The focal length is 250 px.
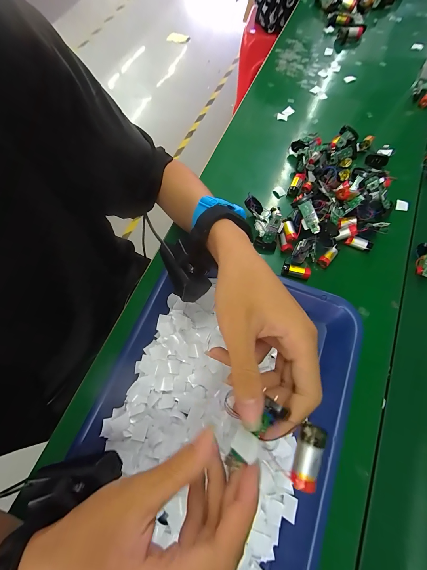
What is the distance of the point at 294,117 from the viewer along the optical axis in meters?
0.477

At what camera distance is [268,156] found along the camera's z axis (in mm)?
457

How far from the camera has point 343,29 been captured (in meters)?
0.549

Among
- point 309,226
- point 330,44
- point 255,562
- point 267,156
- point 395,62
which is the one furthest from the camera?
point 330,44

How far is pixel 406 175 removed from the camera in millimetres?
420

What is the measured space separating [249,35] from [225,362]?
4.813 feet

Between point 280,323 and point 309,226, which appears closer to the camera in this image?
point 280,323

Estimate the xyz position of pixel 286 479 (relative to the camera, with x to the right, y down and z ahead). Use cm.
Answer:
(7.7, 20.4, 26.1)

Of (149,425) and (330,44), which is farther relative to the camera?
(330,44)

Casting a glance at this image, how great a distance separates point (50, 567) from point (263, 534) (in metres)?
0.195

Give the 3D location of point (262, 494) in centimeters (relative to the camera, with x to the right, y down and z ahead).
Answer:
(5.1, 21.5, 25.6)

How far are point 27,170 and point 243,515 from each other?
277mm

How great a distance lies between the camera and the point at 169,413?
0.285m

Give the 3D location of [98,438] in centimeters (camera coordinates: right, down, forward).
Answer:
(-12.2, 16.3, 26.5)

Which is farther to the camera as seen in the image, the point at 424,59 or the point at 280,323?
the point at 424,59

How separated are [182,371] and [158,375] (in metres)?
0.028

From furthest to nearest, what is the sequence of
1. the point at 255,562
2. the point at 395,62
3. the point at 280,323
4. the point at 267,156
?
the point at 395,62
the point at 267,156
the point at 255,562
the point at 280,323

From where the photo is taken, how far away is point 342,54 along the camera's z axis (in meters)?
0.550

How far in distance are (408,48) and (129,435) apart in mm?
873

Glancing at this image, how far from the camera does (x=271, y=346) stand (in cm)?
21.5

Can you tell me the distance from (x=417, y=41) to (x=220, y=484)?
877 millimetres

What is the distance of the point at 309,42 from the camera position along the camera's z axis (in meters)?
0.554

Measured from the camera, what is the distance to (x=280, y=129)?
0.463m
